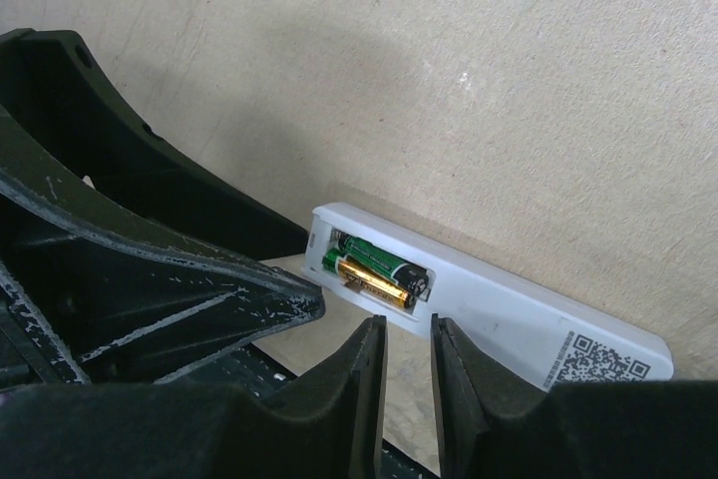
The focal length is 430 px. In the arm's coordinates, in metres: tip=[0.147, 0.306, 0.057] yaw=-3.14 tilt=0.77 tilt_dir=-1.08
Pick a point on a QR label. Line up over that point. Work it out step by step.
QR label: at (590, 363)
Where the gripper would land: (435, 303)
Error right in the image ≈ 0.058 m
Error up in the image ≈ -0.015 m
Image right, in the arm's axes = (cos(yaw), sin(yaw)) = (cos(-3.14), sin(-3.14)) = (-1.000, -0.002)
Image up, in the arm's axes = (-sin(yaw), cos(yaw)) = (0.002, -1.000)
Move = error right * image right + error up * image up = 0.058 * (-1.000, -0.002) + (-0.015) * (0.002, -1.000) = (-0.058, 0.015) m
New position = tip + move = (0.147, 0.306) + (-0.058, 0.015) = (0.089, 0.321) m
Distance to move = sqrt((-0.058)^2 + 0.015^2) = 0.060 m
Lined up before moving (within 0.02 m)? 0.060 >= 0.02, so no
